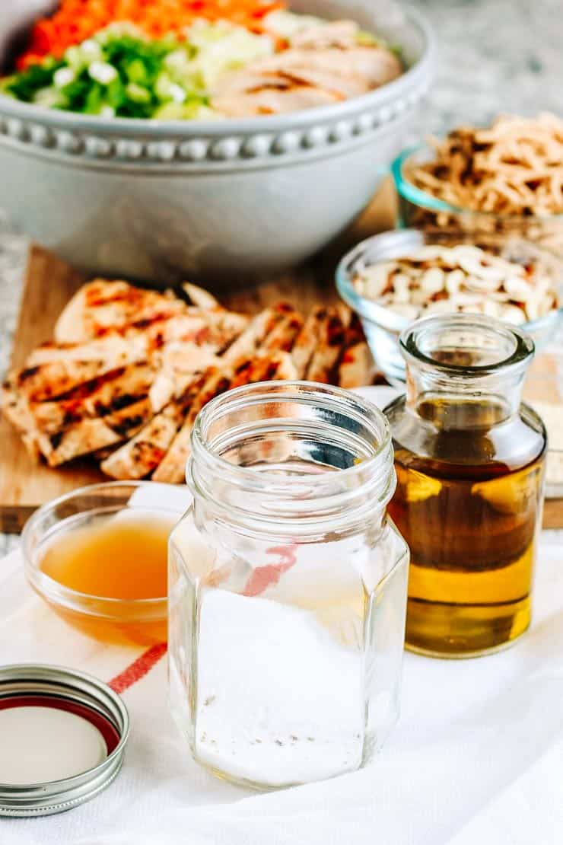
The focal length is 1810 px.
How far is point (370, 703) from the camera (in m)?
0.614
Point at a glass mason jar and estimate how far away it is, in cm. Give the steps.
Position in the image: (287, 585)
Edge pixels: (280, 784), (294, 382)
Size in the image = sqrt((294 - 280)**2 + (784 - 382)**2) = 402 px
Physical size ~ 13.4 cm
Distance = focal length * physical size / size in the image = 1810 * 13.4 / 402 = 60.3 cm
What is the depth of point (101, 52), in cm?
99.3
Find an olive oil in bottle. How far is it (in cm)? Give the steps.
Position in the image: (467, 498)
Edge pixels: (464, 315), (469, 655)
Size in the image = sqrt((469 - 464)**2 + (655 - 315)**2) = 340 px
Physical size ~ 12.2 cm
Distance = focal length * physical size / size in the image = 1810 * 12.2 / 340 = 64.9 cm
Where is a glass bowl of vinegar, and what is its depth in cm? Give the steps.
Position in the image: (106, 558)
Edge pixels: (103, 640), (109, 482)
Size in the image = sqrt((109 - 103)**2 + (640 - 482)**2) = 158 px
Physical size ~ 6.2 cm
Distance = focal length * physical size / size in the image = 1810 * 6.2 / 158 = 71.0 cm
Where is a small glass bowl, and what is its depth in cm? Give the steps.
Position in the image: (83, 515)
Edge pixels: (100, 483), (103, 640)
Size in the image = sqrt((103 - 100)**2 + (640 - 483)**2) = 157 px
Physical size ~ 6.1 cm
Distance = focal length * physical size / size in the image = 1810 * 6.1 / 157 = 70.3 cm
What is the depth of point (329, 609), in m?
0.600
